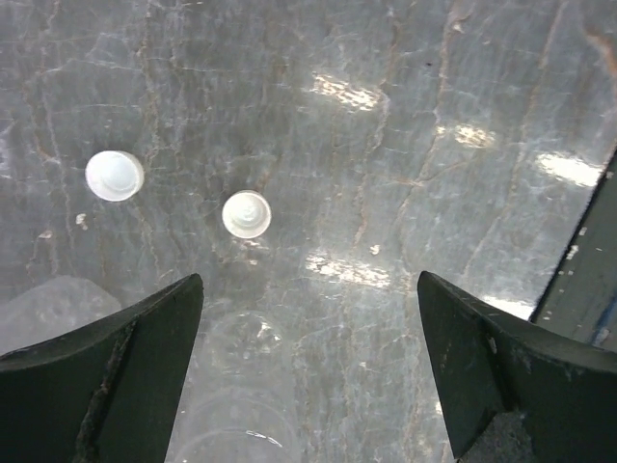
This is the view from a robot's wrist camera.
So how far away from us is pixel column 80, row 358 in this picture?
Around 7.2 cm
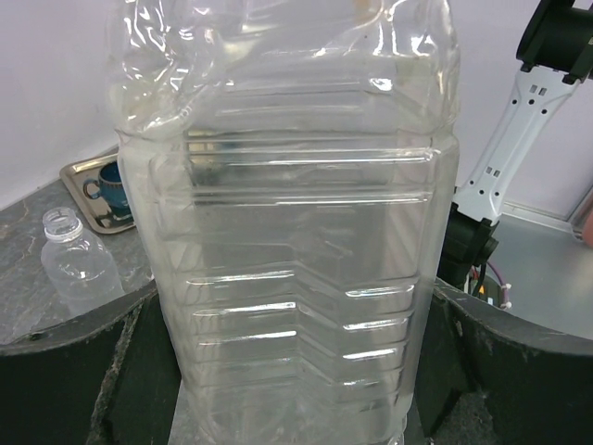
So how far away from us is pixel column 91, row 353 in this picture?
Around 7.4 cm
